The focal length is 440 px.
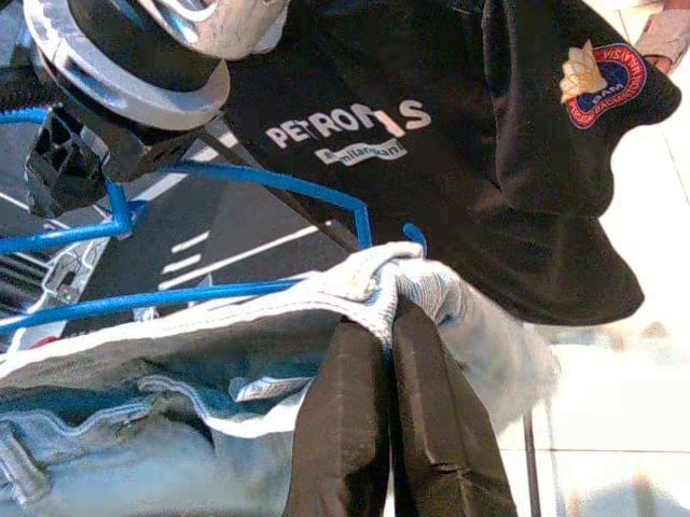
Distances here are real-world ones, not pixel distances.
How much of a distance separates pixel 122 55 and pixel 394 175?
38.9 cm

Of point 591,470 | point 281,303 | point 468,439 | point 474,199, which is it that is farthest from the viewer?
point 591,470

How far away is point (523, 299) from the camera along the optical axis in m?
0.71

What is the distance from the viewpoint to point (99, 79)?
16.2cm

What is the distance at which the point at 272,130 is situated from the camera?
1.740 feet

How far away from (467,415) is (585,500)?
843mm

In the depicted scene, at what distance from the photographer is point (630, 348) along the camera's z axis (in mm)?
772

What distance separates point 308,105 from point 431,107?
0.451 ft

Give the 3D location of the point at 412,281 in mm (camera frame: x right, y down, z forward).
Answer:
(14, 5, 98)

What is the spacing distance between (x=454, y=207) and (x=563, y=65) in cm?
22.0

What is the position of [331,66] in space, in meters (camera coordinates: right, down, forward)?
(-0.015, -0.178, 0.405)

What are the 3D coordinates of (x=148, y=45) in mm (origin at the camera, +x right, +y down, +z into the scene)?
(-74, -79, 161)

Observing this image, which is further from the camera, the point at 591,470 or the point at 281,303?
the point at 591,470

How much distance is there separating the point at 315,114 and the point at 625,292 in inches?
19.69

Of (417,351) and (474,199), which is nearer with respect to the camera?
(417,351)

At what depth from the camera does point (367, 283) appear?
9.2cm

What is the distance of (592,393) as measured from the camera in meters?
0.78

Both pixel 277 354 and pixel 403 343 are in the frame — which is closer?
pixel 403 343

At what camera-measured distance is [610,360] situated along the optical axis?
781 mm

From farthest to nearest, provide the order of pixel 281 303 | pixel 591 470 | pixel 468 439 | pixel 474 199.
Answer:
1. pixel 591 470
2. pixel 474 199
3. pixel 281 303
4. pixel 468 439

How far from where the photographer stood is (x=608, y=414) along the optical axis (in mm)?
749

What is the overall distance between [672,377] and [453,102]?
2.135ft

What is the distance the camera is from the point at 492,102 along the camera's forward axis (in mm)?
371
